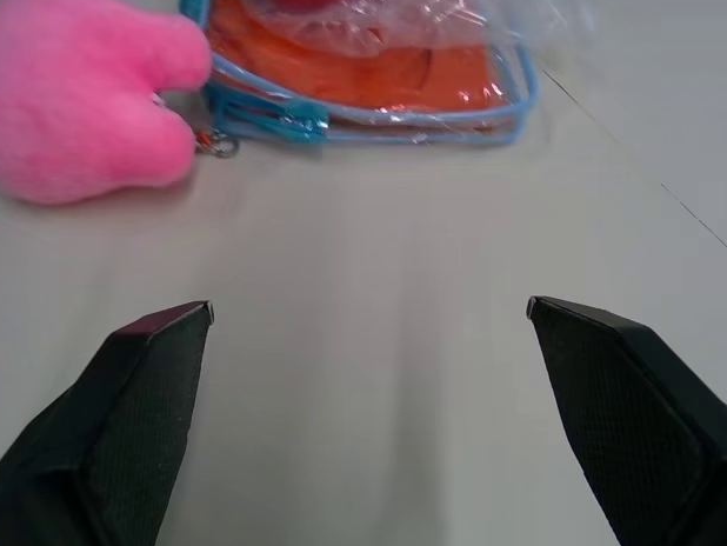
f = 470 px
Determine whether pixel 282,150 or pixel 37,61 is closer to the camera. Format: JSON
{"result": "pixel 37,61"}
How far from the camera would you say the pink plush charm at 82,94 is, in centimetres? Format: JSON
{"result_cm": 15.6}
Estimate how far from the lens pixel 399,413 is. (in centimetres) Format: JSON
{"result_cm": 16.2}
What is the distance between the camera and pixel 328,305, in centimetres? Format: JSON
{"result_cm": 18.2}
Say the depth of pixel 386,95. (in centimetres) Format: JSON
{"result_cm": 22.2}
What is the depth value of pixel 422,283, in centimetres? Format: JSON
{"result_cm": 19.5}
